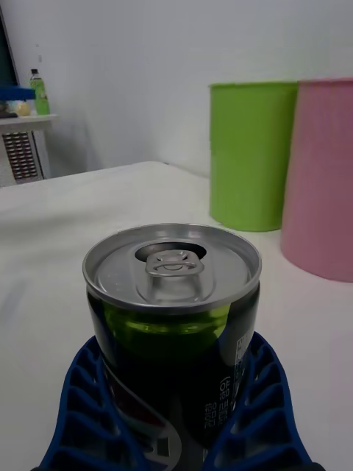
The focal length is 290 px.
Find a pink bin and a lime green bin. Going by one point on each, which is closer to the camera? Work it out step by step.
Pink bin: at (324, 183), depth ≈ 31.3 cm
Lime green bin: at (249, 154), depth ≈ 42.0 cm
Compare the depths: 31.3 < 42.0
Closer: pink bin
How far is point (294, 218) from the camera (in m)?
0.367
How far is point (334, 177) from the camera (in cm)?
30.3
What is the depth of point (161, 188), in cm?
69.9
